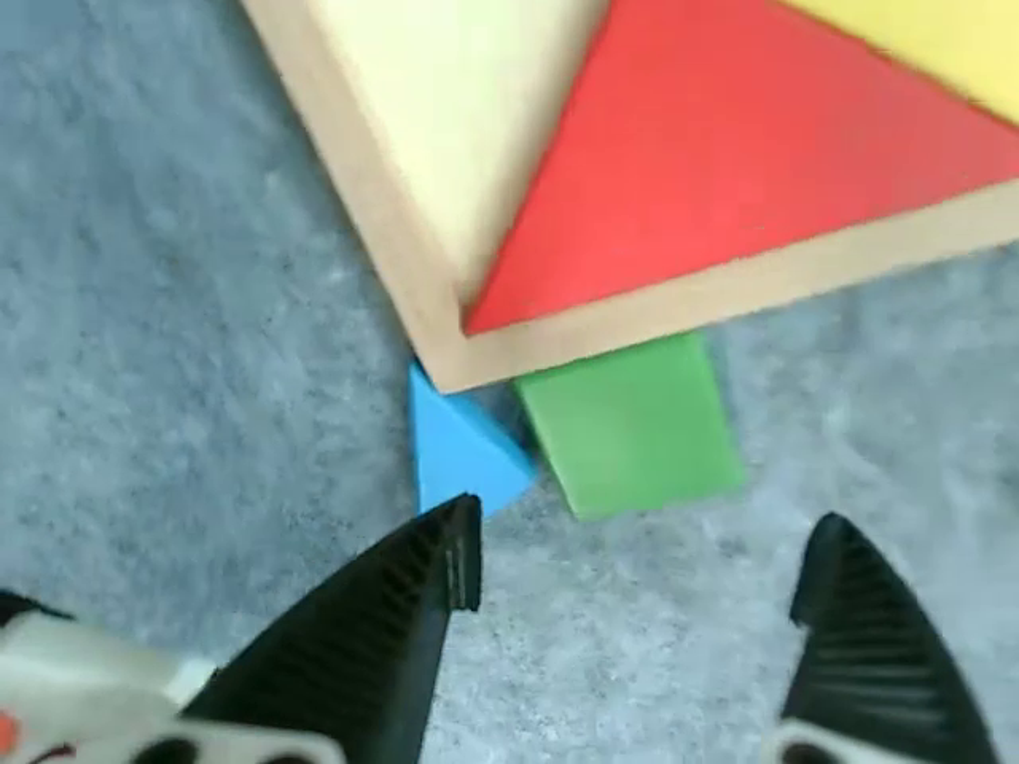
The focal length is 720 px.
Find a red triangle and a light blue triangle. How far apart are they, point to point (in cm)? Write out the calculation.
Red triangle: pixel (749, 144), depth ≈ 11.1 cm
Light blue triangle: pixel (452, 446), depth ≈ 14.5 cm
Gap across the image ≈ 7.0 cm
Depth gap = 14.5 − 11.1 = 3.4 cm
Total distance = √(gap across the image² + depth gap²) = √(7.0² + 3.4²) = 7.8 cm
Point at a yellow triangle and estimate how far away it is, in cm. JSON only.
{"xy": [940, 40], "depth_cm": 10.2}
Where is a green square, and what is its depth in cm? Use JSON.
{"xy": [629, 424], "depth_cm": 13.7}
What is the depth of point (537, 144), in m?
0.121
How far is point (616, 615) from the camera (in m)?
0.173
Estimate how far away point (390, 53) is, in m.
0.117
